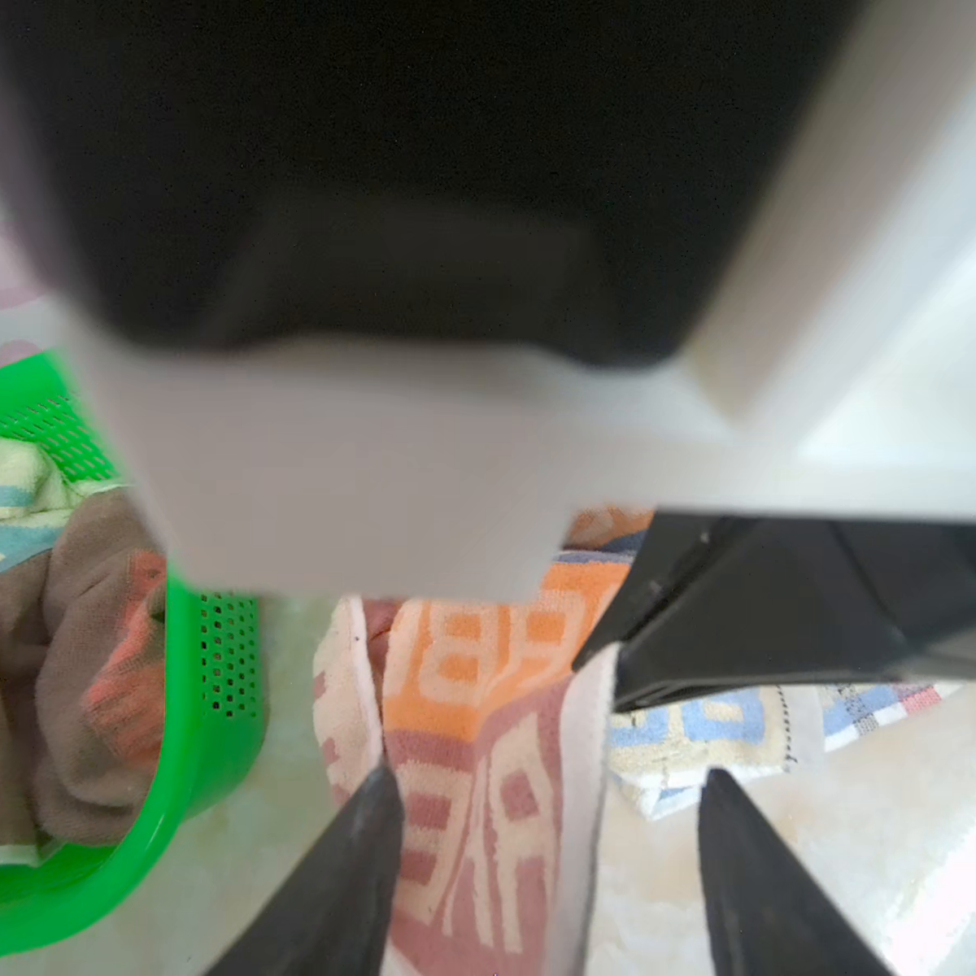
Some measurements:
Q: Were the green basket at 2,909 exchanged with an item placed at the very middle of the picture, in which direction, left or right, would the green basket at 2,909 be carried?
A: Right.
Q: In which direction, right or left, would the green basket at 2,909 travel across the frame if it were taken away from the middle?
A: Left.
